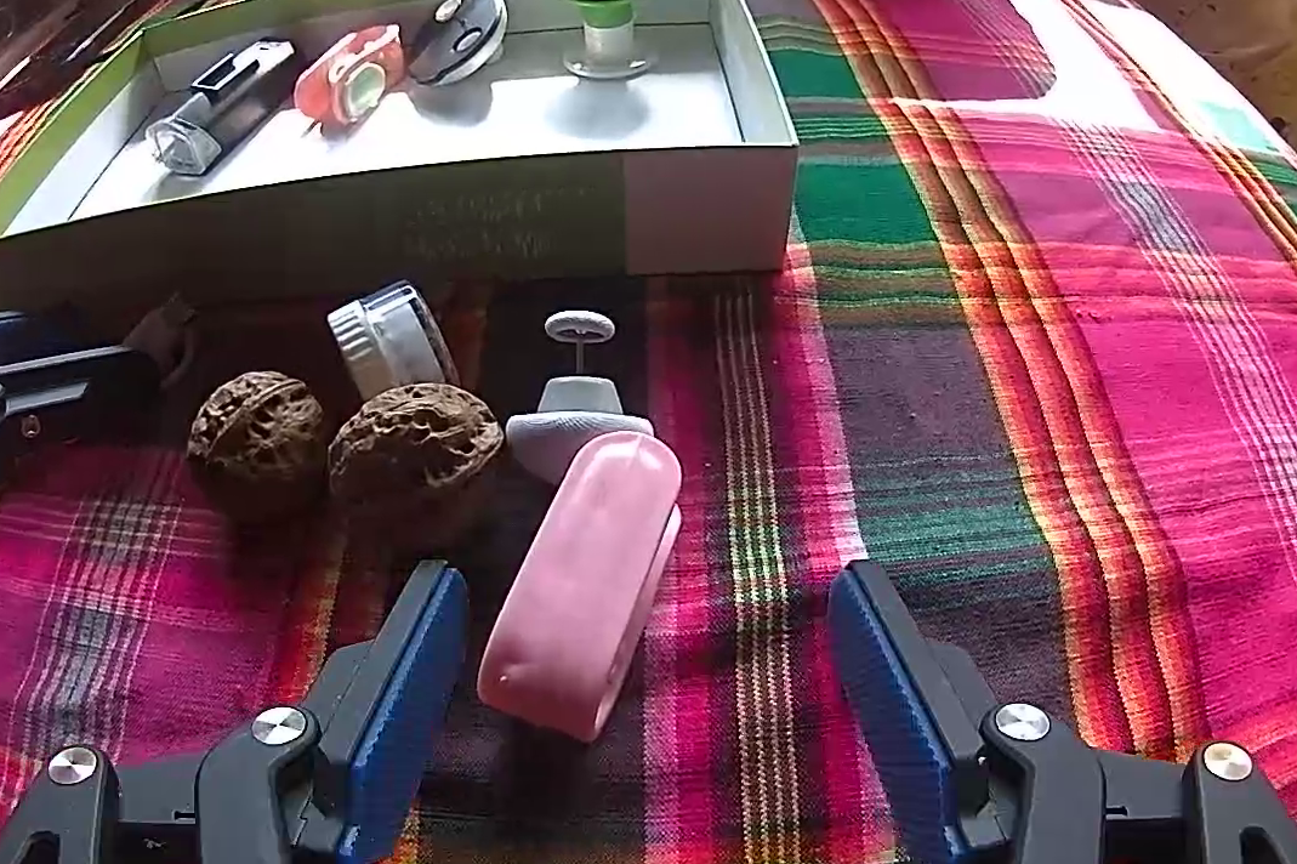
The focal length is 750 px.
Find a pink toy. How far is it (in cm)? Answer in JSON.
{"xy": [562, 646], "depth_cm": 10.0}
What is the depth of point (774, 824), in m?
0.101
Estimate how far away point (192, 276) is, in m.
0.166
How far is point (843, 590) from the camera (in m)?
0.106
